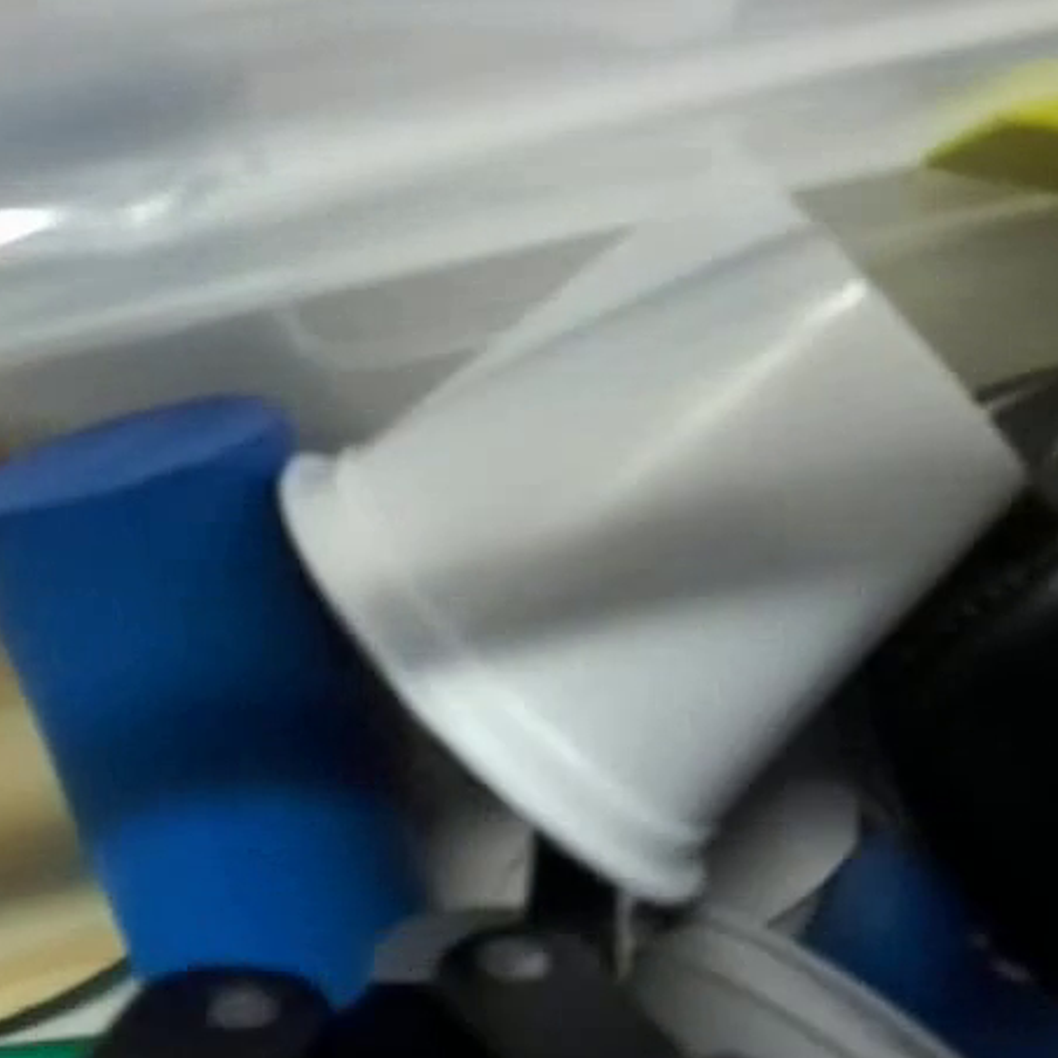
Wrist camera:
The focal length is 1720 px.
A gripper closing on the white plastic cup needs an opening of about 1.9 in.
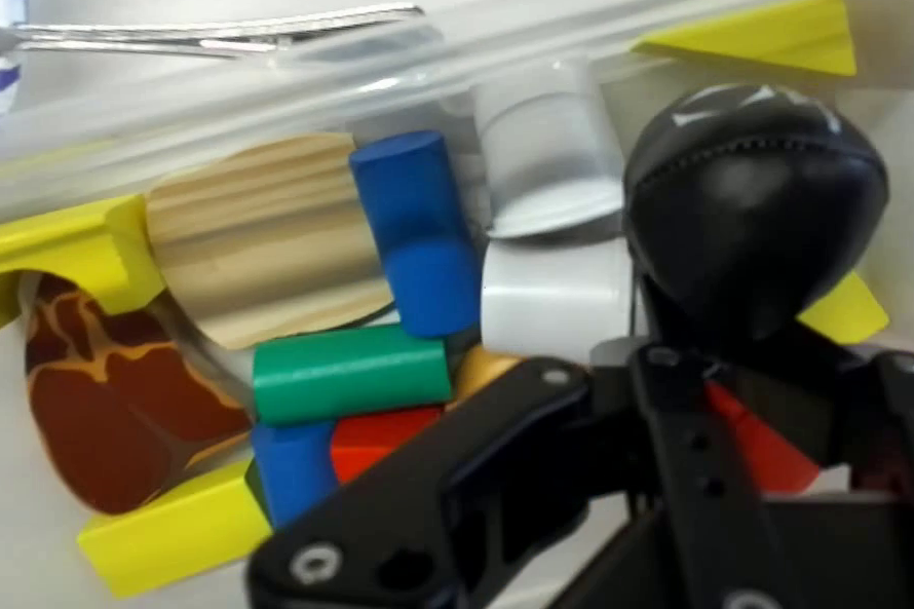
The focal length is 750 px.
A gripper closing on the small black ball needs an opening of about 1.8 in.
